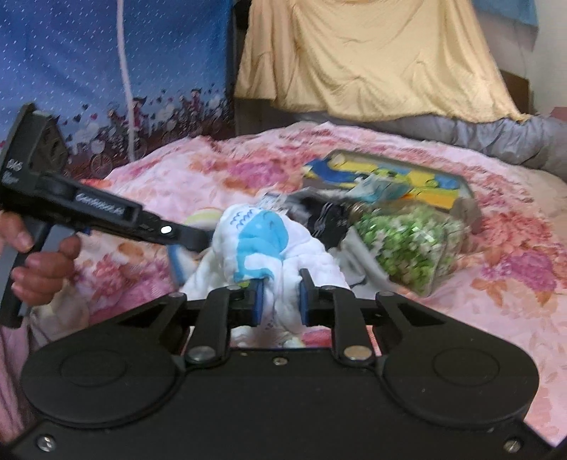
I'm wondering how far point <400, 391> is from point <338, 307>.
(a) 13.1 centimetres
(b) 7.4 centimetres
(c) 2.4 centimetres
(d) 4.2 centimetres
d
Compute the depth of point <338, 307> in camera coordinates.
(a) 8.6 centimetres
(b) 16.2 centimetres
a
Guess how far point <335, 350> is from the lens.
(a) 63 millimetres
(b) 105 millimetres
a
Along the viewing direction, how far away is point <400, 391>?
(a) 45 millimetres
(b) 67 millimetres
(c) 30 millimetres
a
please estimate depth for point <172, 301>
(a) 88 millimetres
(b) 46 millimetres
a
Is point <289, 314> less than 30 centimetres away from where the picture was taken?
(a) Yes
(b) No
a
